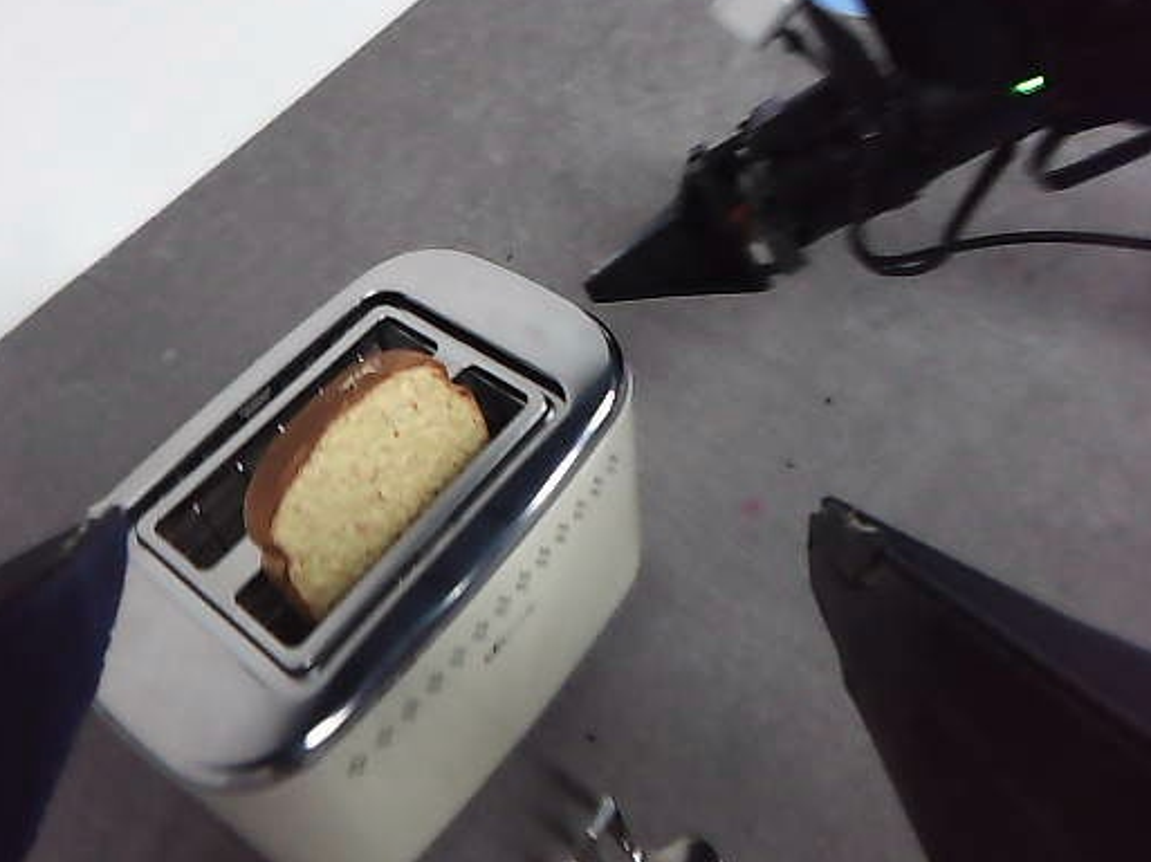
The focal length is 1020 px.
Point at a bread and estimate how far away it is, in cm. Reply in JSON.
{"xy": [369, 477], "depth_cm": 39.6}
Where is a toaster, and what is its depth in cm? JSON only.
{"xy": [476, 625], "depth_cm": 39.8}
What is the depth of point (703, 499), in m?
0.59
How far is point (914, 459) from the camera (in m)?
0.59
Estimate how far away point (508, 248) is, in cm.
75.4
